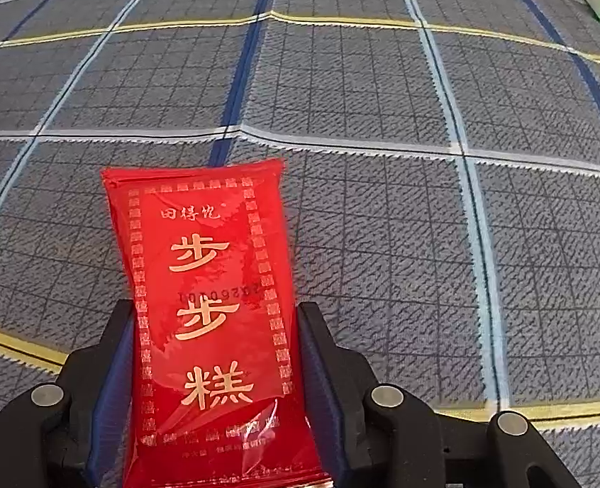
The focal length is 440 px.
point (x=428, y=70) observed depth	20.9 cm
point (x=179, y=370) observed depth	10.2 cm
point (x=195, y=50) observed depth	22.6 cm
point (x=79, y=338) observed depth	12.9 cm
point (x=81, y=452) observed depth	6.2 cm
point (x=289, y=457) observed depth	10.1 cm
